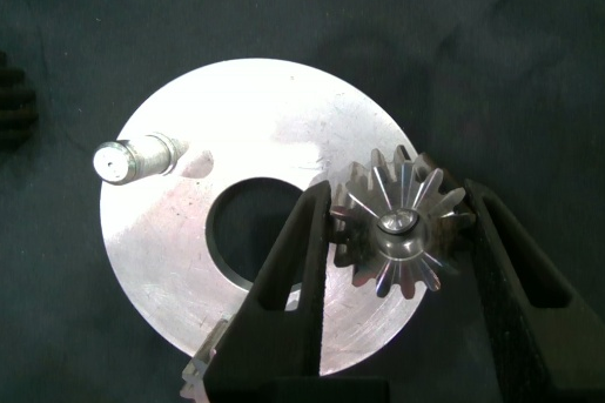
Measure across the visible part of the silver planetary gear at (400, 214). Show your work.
True size ≈ 3.8 cm
Endpoints: (369, 280), (426, 160)
Size in pixels = √((426 - 369)² + (280 - 160)²) = 133 px
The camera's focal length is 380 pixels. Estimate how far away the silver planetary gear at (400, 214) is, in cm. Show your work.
Distance = focal length × true size / size in pixels = 380 × 3.8 / 133 = 10.9 cm
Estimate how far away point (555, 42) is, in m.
0.138
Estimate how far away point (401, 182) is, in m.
0.106
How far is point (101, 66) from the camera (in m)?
0.146
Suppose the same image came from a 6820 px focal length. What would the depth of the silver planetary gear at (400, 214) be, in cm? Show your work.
Distance = focal length × true size / size in pixels = 6820 × 3.8 / 133 = 194.9 cm
